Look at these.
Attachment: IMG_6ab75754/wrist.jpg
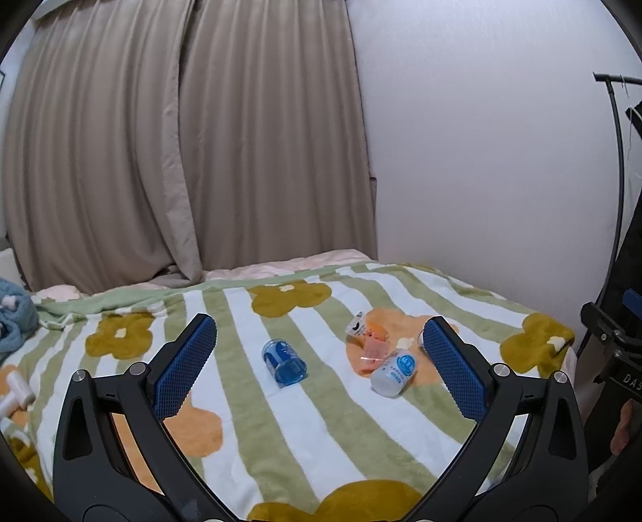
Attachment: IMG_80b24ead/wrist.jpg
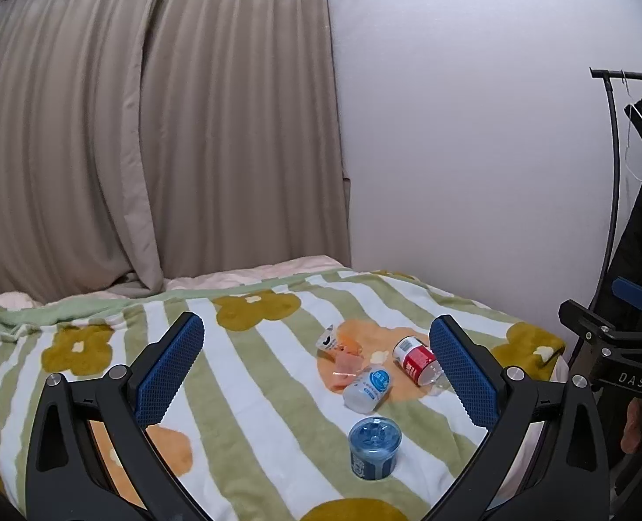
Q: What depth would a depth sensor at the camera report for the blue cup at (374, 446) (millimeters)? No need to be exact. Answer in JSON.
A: {"value_mm": 263}
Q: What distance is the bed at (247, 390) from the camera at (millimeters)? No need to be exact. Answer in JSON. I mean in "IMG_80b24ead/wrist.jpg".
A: {"value_mm": 458}
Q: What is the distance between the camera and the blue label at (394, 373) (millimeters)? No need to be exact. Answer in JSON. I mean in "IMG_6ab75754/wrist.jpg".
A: {"value_mm": 354}
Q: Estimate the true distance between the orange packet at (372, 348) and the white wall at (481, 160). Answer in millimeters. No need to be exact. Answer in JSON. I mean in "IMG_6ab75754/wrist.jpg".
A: {"value_mm": 746}
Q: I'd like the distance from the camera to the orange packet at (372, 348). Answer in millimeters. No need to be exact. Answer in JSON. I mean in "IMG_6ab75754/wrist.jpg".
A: {"value_mm": 453}
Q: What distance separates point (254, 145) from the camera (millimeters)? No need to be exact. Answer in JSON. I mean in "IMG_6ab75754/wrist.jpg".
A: {"value_mm": 1038}
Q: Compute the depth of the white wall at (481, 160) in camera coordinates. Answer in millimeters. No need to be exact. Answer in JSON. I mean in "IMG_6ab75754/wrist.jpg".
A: {"value_mm": 707}
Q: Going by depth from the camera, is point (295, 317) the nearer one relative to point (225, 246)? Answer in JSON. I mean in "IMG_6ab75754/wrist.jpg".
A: {"value": true}
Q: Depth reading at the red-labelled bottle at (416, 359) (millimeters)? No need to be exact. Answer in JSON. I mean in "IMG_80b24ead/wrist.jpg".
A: {"value_mm": 447}
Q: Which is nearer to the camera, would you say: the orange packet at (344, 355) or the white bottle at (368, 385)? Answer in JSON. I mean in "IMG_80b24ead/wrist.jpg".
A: {"value": "white bottle"}
